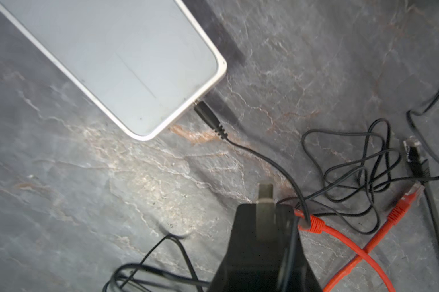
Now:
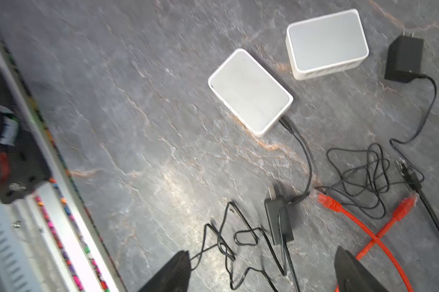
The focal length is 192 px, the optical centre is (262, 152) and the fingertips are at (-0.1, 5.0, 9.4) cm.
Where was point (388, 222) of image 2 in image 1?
[381, 229]
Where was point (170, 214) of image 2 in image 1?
[15, 284]
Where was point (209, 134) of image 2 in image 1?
[51, 120]
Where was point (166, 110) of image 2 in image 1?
out of view
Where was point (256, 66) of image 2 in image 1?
out of view
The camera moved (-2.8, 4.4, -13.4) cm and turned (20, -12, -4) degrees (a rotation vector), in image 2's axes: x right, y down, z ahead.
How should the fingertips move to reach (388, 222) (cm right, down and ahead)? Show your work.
Match in image 1: (381, 229)
Lens distortion: small
Corrected for the turn = (381, 229) rotated by (-20, 12, 4) degrees = (484, 371)
Disparity in y = 371 - 222 = 149 px
Pixels from centre = 371 - 152 = 219 px
Depth = (focal length * move down - pixels from centre * move ahead) / disparity = (192 * 4.4 - 219 * (-13.4)) / 149 = (844.8 - (-2934.6)) / 149 = 3779.4 / 149 = 25.4 cm
Right of the camera ≈ 16.7 cm
Down from the camera ≈ 8.7 cm
Offset = (right, down, depth) - fingertips = (16.7, 8.7, 25.4) - (-0.1, 5.0, 9.4) = (16.8, 3.7, 16.0) cm
Between the fingers? no
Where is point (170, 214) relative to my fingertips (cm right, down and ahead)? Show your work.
Match in image 1: (15, 284)
Lens distortion: small
Corrected for the turn = (15, 284) rotated by (-20, 12, 4) degrees = (37, 341)
Disparity in x = 37 - 170 = -133 px
Pixels from centre = 37 - 262 = -225 px
Depth = (focal length * move right - pixels from centre * move ahead) / disparity = (192 * (-2.8) - (-225) * (-13.4)) / (-133) = (-537.6 - 3015) / (-133) = -3552.6 / (-133) = 26.7 cm
Right of the camera ≈ -12.8 cm
Down from the camera ≈ 8.2 cm
Offset = (right, down, depth) - fingertips = (-12.8, 8.2, 26.7) - (-0.1, 5.0, 9.4) = (-12.7, 3.2, 17.3) cm
Between the fingers? no
